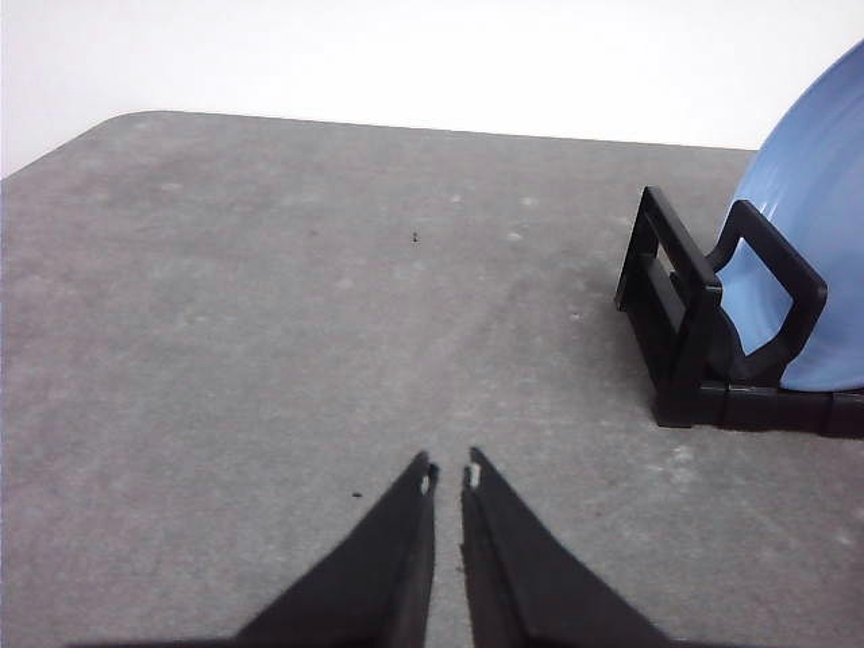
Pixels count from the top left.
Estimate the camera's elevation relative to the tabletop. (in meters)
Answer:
The camera is at 0.205 m.
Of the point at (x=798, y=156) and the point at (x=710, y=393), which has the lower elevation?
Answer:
It's the point at (x=710, y=393).
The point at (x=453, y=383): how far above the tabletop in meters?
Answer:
Its height is 0.000 m.
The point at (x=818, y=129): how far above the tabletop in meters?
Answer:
Its height is 0.112 m.
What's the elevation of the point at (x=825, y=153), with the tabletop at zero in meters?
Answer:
It's 0.101 m up.
